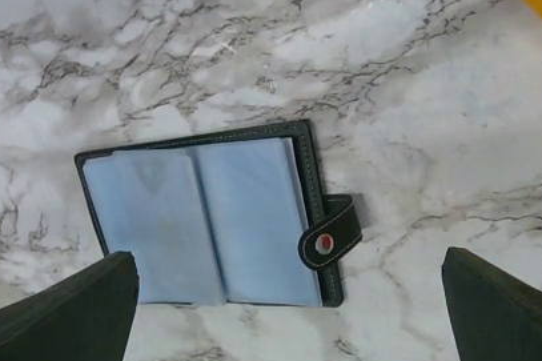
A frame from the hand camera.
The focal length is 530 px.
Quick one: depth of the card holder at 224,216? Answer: 11.3 in.
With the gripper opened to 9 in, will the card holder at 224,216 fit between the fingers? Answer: Yes.
